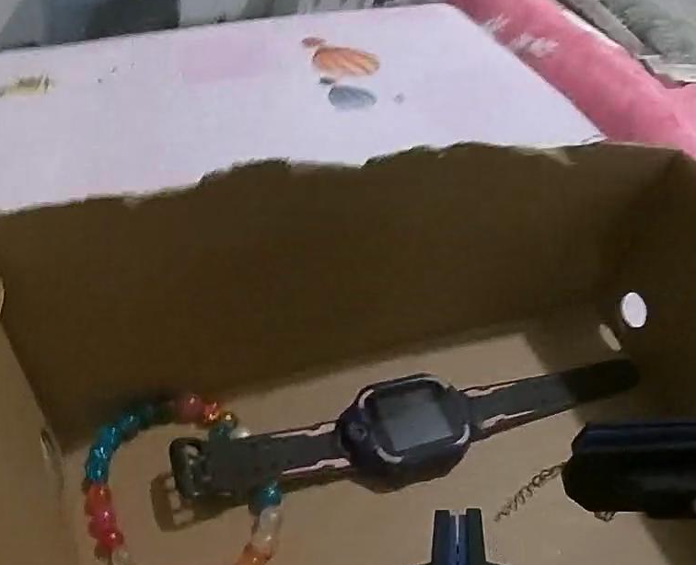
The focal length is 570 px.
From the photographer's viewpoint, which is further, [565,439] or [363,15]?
[363,15]

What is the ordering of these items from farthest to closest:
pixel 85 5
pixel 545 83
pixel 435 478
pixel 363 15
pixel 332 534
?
pixel 85 5, pixel 363 15, pixel 545 83, pixel 435 478, pixel 332 534

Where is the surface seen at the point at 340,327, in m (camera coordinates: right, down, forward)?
(-0.003, 0.019, 0.237)

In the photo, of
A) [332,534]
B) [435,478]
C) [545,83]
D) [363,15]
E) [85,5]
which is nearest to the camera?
[332,534]

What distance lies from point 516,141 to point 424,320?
23.3 cm

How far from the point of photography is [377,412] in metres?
0.222

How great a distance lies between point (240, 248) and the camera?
0.188 m

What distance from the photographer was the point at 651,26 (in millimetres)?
592

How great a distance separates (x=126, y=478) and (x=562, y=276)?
0.735 feet

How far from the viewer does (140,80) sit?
445mm

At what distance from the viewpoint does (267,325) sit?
8.62 inches

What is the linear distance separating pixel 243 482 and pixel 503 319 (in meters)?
0.155

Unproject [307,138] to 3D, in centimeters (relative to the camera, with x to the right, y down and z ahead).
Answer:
(-3.2, -10.3, 39.7)

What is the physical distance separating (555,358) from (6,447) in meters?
0.247

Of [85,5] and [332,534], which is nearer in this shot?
[332,534]

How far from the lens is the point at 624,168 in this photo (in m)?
0.230

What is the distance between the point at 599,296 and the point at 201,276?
0.725 feet

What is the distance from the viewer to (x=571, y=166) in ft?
0.718

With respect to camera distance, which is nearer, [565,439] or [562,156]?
[562,156]

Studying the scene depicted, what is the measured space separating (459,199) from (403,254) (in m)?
0.031

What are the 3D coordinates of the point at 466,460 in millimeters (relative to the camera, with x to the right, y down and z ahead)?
(49, 75, 226)

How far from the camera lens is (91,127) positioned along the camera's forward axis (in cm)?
38.4

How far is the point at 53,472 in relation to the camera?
0.602ft
